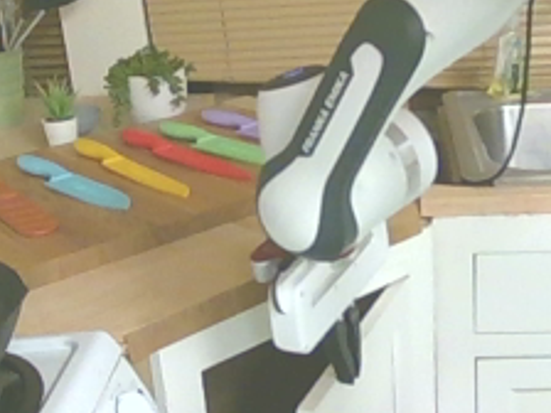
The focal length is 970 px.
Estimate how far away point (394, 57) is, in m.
0.708
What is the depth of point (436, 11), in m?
0.697
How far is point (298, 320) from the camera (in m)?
0.944
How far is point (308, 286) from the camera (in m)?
0.959
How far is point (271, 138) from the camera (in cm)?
91.3
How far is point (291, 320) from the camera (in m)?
0.937
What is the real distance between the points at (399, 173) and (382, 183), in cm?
2.5
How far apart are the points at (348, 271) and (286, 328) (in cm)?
11.0
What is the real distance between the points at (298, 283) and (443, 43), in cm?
31.7
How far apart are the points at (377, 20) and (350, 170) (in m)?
0.124
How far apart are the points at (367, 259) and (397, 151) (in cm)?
22.0
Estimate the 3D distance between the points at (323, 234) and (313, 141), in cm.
8.1
